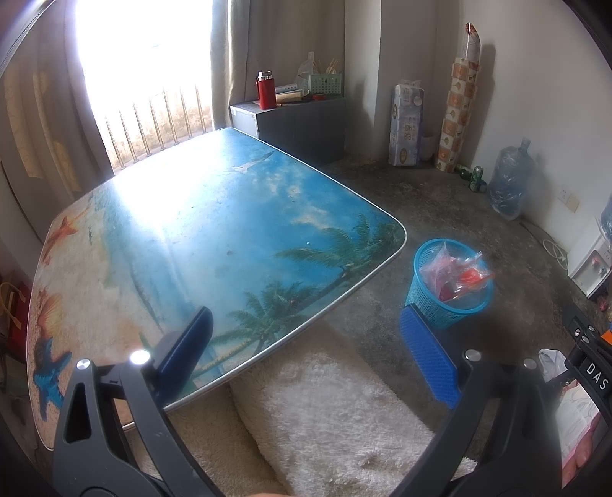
greater camera distance (pixel 142,129, pixel 321,198): pixel 142,129
greater camera distance (pixel 161,220, pixel 474,287): pixel 474,287
greater camera distance (pixel 340,397, pixel 445,188): pixel 445,188
estimated 3D distance, pixel 340,397 to pixel 142,129: 93.9 in
real distance pixel 321,198 to pixel 445,188: 49.1 in
depth at pixel 271,356: 7.6 in
